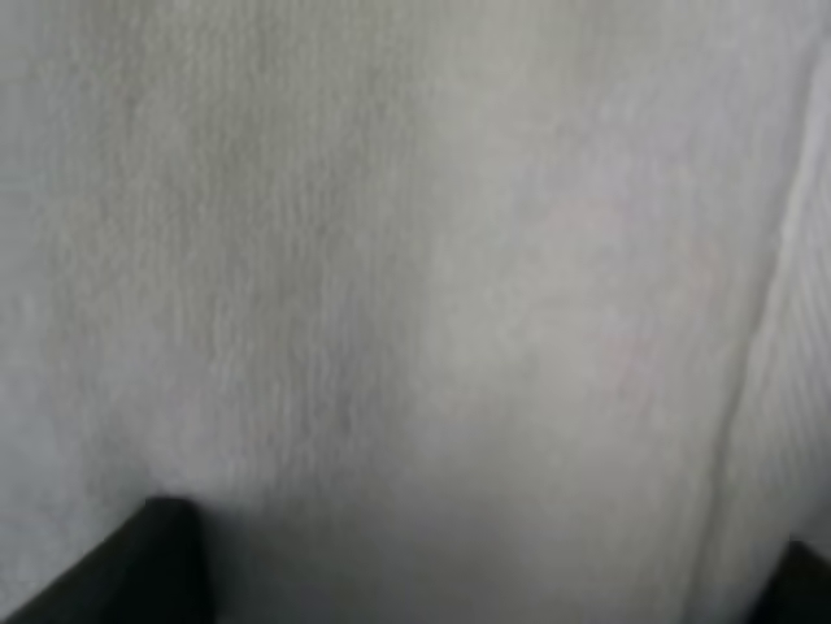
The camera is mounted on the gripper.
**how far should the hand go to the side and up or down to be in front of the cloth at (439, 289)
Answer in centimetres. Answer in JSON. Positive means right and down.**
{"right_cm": -0.1, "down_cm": -3.9}

